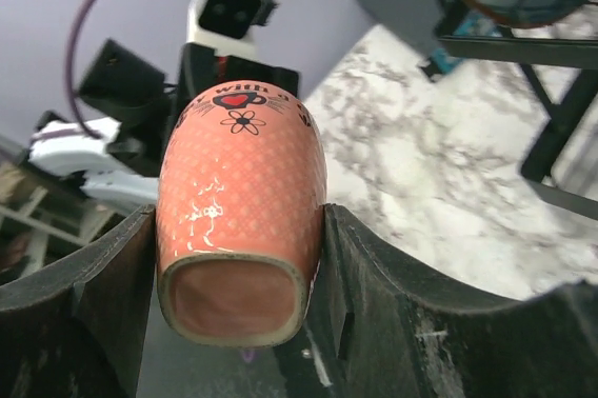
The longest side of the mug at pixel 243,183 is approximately 9 cm.
